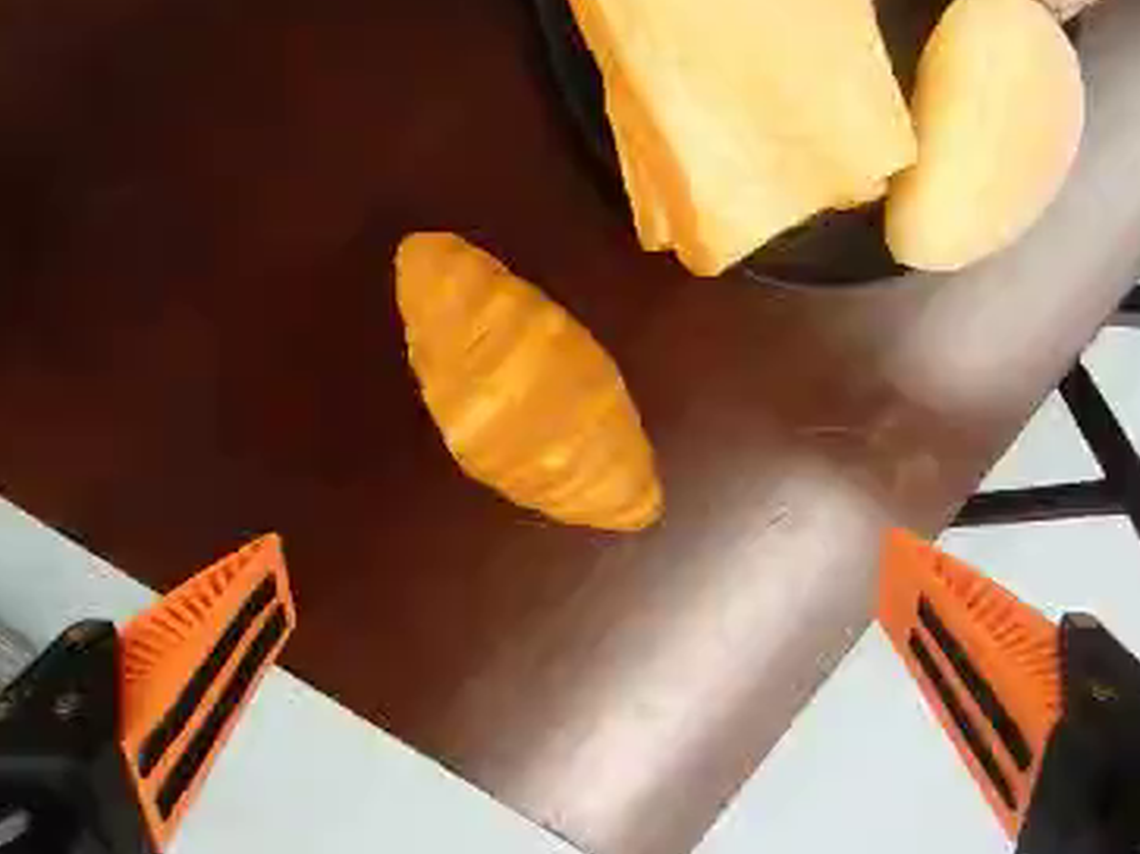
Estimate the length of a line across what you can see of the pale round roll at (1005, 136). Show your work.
Real span ≈ 6.4 cm
Opposite edges: (916, 117), (1075, 152)
Span in pixels = √((1075 − 916)² + (152 − 117)²) = 163 px
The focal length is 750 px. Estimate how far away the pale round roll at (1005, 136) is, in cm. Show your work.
Depth = focal length × real span ÷ span in pixels = 750 × 6.4 ÷ 163 = 29.4 cm
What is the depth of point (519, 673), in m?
0.323
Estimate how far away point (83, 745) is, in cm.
10.6
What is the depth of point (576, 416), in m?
0.265
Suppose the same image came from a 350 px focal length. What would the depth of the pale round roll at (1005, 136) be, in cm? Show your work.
Depth = focal length × real span ÷ span in pixels = 350 × 6.4 ÷ 163 = 13.7 cm
